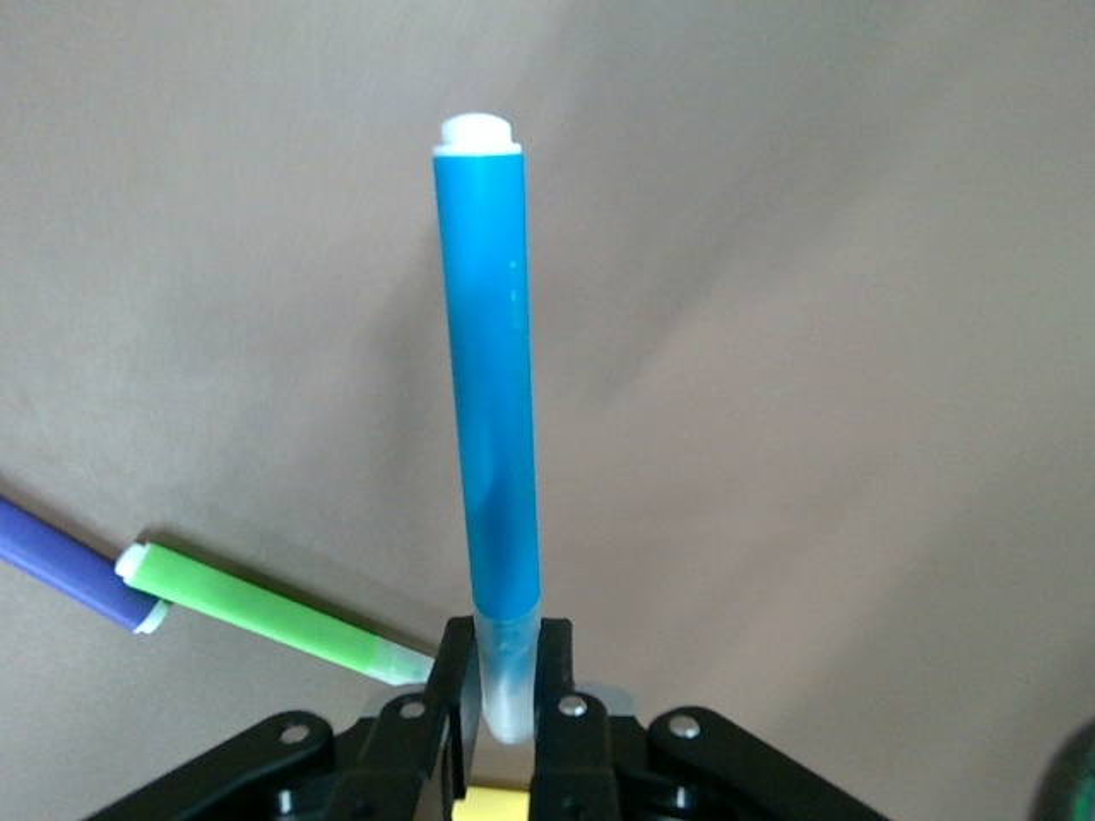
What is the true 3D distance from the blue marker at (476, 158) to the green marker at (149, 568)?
19.8 cm.
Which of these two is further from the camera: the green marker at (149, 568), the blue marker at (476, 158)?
The green marker.
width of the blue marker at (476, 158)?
1.4 cm.
